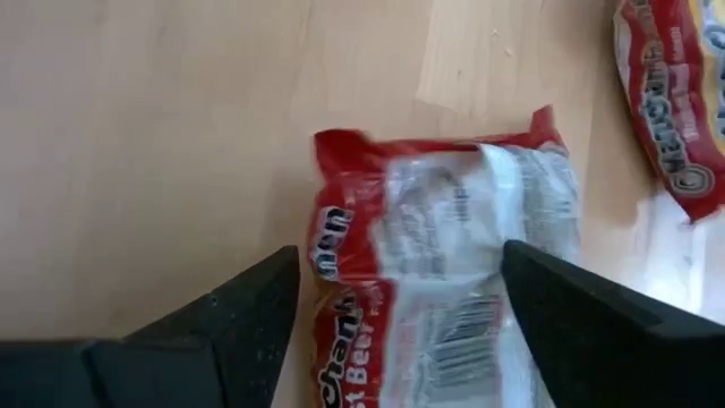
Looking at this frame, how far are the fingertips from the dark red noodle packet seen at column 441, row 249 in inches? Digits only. 0.6
